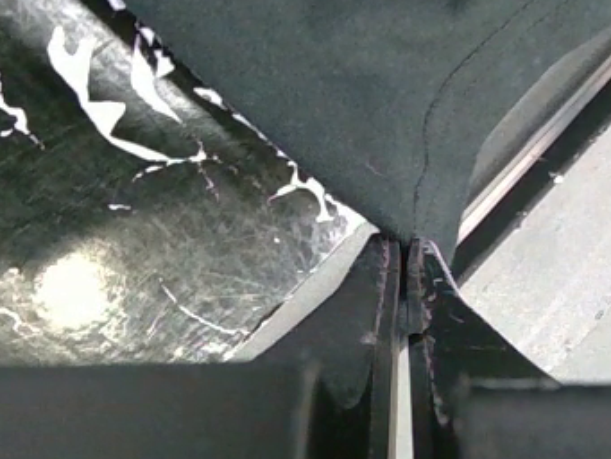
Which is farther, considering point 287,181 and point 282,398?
point 287,181

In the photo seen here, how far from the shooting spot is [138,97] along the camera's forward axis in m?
0.148

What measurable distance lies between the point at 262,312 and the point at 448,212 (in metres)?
0.054

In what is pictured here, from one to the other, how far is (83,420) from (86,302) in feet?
0.436

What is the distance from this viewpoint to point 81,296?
161 millimetres

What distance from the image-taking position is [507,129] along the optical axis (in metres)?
0.205

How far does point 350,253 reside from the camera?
0.188 m

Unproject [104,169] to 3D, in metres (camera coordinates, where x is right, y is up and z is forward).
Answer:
(-0.041, 0.013, 0.152)

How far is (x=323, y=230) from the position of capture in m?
0.181

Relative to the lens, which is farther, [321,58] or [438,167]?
[438,167]

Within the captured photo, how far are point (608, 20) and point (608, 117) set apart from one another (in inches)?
1.98

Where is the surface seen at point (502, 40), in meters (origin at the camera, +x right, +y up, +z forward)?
(0.049, 0.047, 0.167)

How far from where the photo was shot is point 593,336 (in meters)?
0.250

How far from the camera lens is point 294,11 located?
149 millimetres

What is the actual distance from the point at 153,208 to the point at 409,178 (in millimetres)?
60

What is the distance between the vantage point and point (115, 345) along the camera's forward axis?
0.169 metres

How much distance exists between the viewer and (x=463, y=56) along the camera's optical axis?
0.541ft

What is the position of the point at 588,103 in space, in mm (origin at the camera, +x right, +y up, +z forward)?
(93, 41, 217)

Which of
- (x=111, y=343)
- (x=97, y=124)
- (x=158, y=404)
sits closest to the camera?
(x=158, y=404)

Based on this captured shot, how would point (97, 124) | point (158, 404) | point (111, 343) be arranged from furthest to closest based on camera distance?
point (111, 343), point (97, 124), point (158, 404)

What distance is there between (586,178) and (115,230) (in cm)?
14.6

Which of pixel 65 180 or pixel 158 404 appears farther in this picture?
pixel 65 180

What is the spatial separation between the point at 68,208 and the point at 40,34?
3.6 cm
